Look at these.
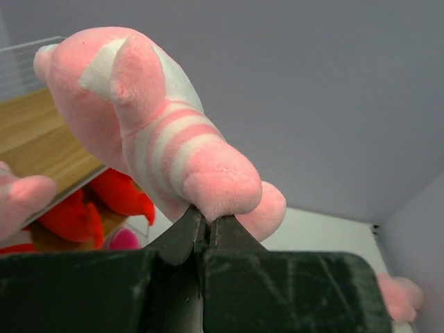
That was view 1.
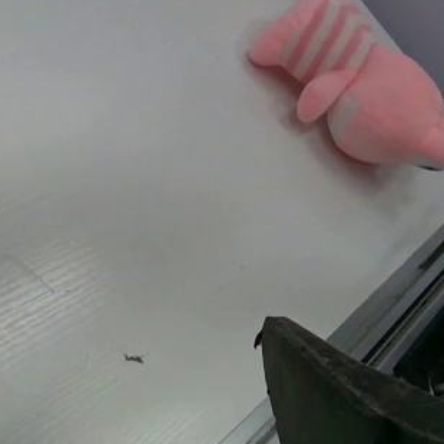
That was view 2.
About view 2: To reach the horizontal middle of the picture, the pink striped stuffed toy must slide left.
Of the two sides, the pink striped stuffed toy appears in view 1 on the left.
